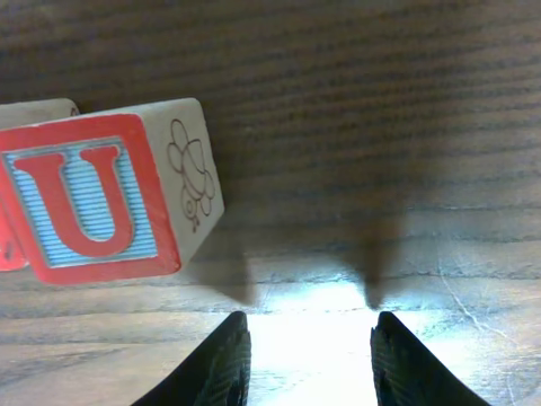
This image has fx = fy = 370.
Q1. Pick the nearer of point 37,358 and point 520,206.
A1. That's point 520,206.

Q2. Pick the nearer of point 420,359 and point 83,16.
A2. That's point 420,359.

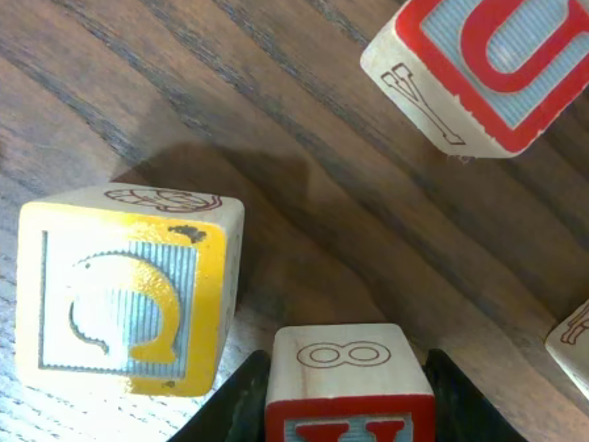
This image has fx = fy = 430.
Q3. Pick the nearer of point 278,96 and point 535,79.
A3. That's point 535,79.

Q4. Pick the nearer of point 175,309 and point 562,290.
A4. That's point 175,309.

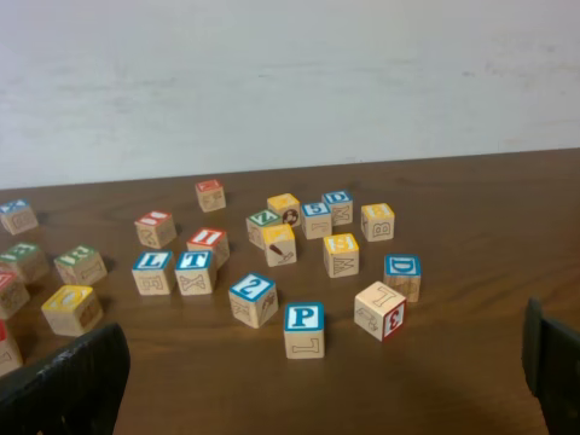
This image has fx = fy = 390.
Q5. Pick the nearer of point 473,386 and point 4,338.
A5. That's point 473,386.

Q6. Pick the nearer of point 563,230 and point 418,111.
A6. That's point 563,230.

